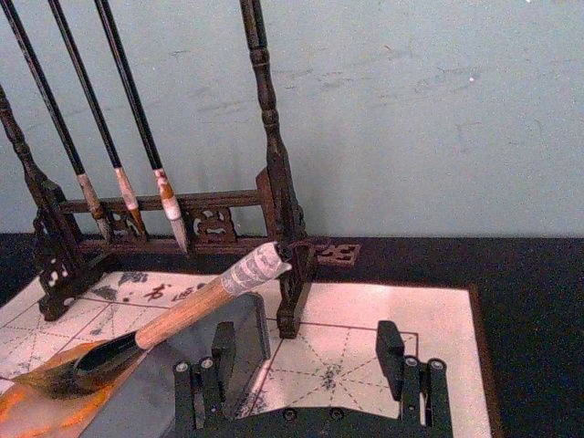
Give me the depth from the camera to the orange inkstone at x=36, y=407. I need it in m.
0.246 m, roughly.

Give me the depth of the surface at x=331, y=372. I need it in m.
0.247 m, roughly.

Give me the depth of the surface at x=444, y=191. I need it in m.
0.354 m, roughly.

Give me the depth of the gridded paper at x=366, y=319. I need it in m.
0.286 m, roughly.

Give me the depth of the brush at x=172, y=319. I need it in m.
0.187 m, roughly.

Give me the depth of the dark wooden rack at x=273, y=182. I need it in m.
0.273 m, roughly.

